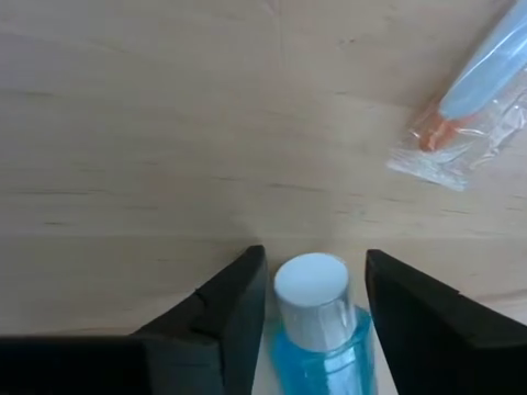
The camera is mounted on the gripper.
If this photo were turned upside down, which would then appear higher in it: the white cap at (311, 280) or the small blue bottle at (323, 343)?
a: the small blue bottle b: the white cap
a: the small blue bottle
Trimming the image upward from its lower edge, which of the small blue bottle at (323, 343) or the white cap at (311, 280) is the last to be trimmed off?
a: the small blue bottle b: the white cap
b: the white cap
